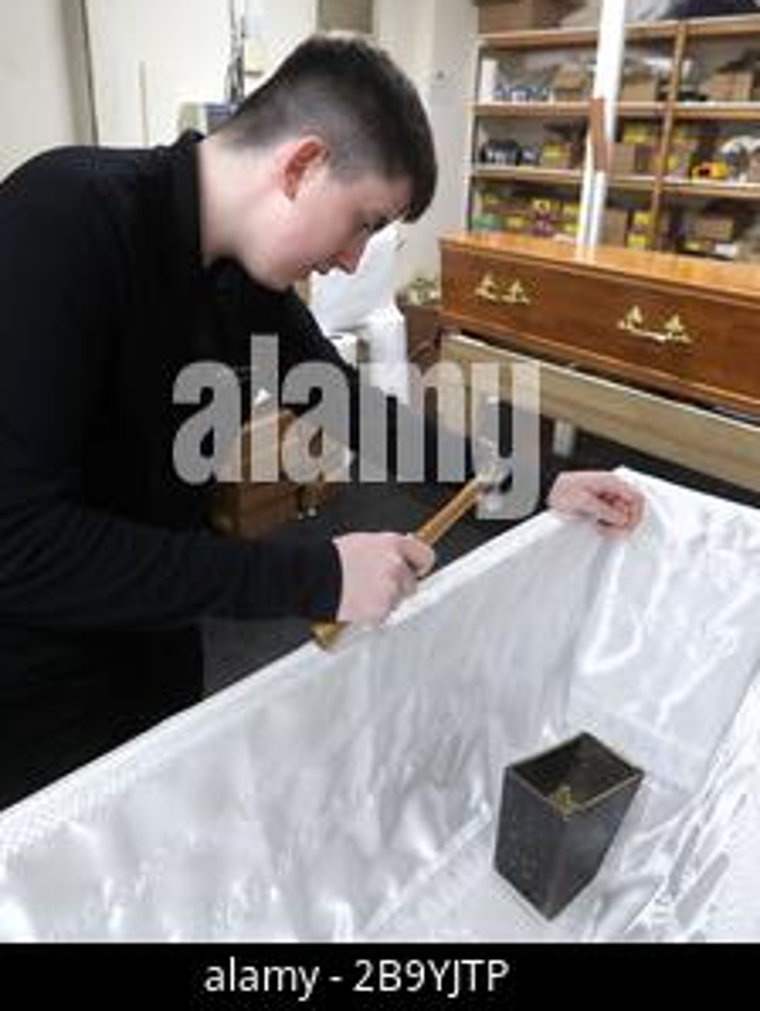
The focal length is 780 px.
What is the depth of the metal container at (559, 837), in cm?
97.8
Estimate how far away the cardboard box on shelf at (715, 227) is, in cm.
328.9
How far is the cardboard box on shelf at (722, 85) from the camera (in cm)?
301.7
